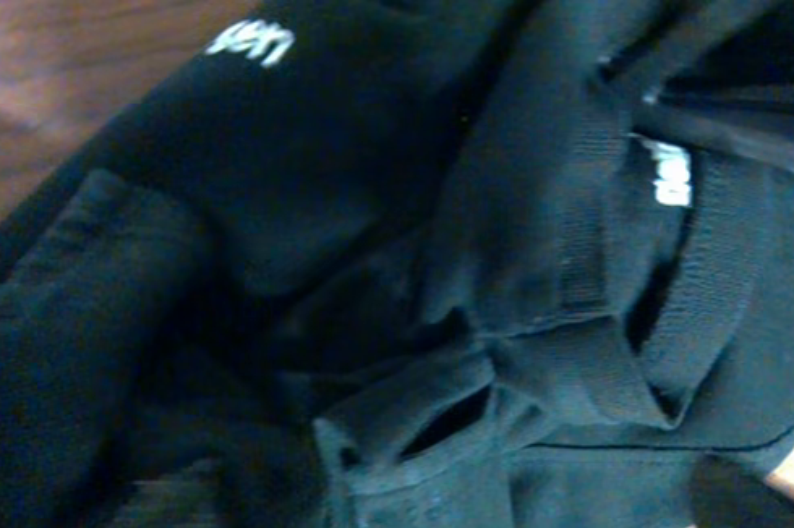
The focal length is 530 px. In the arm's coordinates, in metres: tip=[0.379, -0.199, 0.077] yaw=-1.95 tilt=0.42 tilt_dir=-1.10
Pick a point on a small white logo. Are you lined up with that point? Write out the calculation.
Small white logo: at (255, 38)
Where the gripper would land: (417, 421)
Gap right in the picture ≈ -0.034 m
Gap up in the picture ≈ 0.088 m
Picture right, in the arm's axes = (cos(yaw), sin(yaw)) = (cos(-1.95), sin(-1.95)) = (-0.370, -0.929)
Picture up, in the arm's axes = (-sin(yaw), cos(yaw)) = (0.929, -0.370)
Move = gap right × picture right + gap up × picture up = -0.034 × (-0.370, -0.929) + 0.088 × (0.929, -0.370) = (0.094, -0.001) m
New position = tip + move = (0.379, -0.199) + (0.094, -0.001) = (0.473, -0.200) m
Length of the move = √(0.094² + (-0.001)²) = 0.094 m
Lined up (within 0.02 m)? 0.094 ≥ 0.02, so no
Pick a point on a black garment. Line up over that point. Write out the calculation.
Black garment: at (469, 340)
Where the gripper would land: (417, 421)
Gap right in the picture ≈ 0.016 m
Gap up in the picture ≈ 0.015 m
Picture right, in the arm's axes = (cos(yaw), sin(yaw)) = (cos(-1.95), sin(-1.95)) = (-0.370, -0.929)
Picture up, in the arm's axes = (-sin(yaw), cos(yaw)) = (0.929, -0.370)
Move = gap right × picture right + gap up × picture up = 0.016 × (-0.370, -0.929) + 0.015 × (0.929, -0.370) = (0.008, -0.020) m
New position = tip + move = (0.379, -0.199) + (0.008, -0.020) = (0.387, -0.219) m
Length of the move = √(0.008² + (-0.020)²) = 0.022 m
Lined up before moving (within 0.02 m)? 0.022 ≥ 0.02, so no
